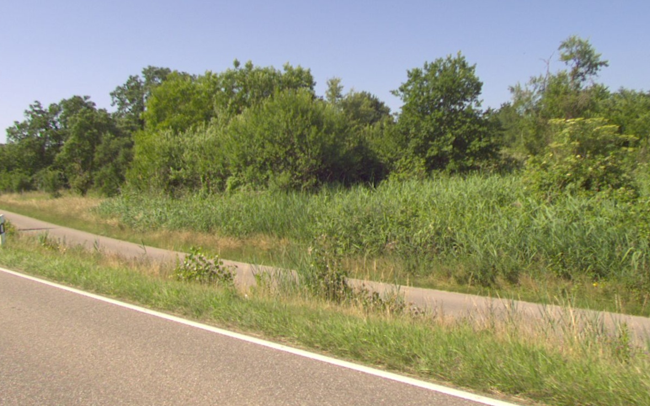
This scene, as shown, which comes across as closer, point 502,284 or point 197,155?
point 502,284

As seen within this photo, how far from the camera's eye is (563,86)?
31128mm

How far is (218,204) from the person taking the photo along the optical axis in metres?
25.6

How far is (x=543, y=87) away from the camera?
106 ft

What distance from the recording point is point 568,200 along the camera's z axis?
15224 mm

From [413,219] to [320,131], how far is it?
10764mm

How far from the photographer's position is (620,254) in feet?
42.0

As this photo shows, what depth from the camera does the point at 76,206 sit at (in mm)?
40526

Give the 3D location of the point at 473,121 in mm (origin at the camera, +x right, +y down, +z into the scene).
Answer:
(8218, -4409, 30708)

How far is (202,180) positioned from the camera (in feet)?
95.6

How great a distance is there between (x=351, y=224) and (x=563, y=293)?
708 centimetres

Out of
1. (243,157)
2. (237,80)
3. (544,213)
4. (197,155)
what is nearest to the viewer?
(544,213)

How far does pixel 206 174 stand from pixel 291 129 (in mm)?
5362

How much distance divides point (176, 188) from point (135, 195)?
3289 mm

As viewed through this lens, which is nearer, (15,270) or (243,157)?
(15,270)

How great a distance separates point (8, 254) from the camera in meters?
11.5

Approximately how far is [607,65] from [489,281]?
74.4 feet

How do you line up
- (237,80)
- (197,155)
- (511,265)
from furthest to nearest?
(237,80) → (197,155) → (511,265)

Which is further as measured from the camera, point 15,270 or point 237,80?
point 237,80

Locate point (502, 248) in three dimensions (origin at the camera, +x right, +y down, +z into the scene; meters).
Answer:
(4.88, 1.21, 15.31)

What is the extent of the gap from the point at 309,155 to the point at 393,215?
30.0ft

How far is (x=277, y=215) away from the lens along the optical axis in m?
20.8

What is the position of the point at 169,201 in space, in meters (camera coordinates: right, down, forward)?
(-8.41, -0.11, 29.58)
